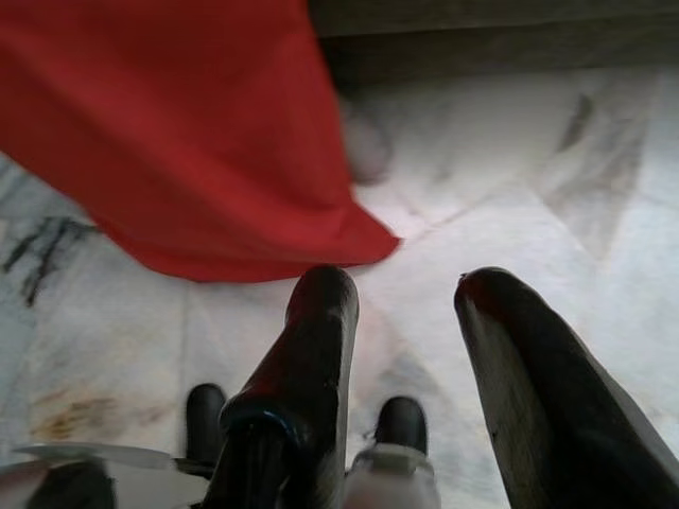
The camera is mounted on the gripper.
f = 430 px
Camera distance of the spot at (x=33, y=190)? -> It's 29.9 inches away.
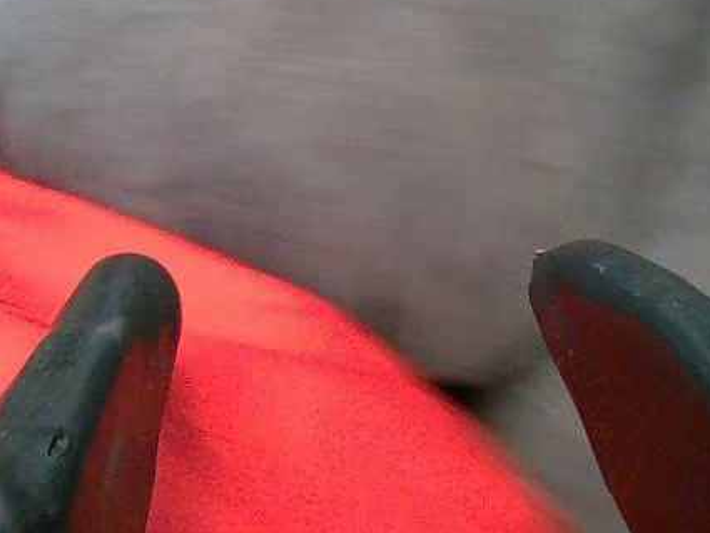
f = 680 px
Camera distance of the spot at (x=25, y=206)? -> It's 8.7 inches away.
